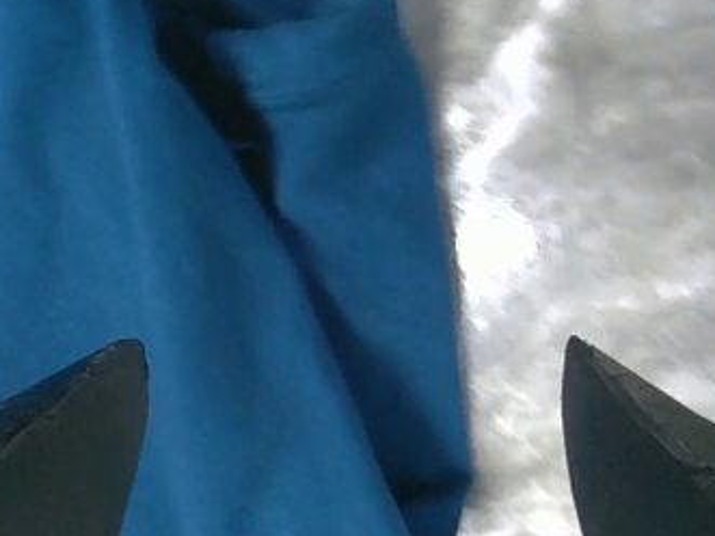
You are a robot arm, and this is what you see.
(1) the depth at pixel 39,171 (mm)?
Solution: 189
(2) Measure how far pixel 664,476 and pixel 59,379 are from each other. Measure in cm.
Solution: 8.4
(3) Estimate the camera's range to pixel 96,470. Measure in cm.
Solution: 12.5
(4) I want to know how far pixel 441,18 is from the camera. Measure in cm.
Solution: 18.1
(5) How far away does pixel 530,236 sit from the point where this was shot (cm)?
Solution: 19.6
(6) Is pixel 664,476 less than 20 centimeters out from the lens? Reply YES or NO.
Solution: YES
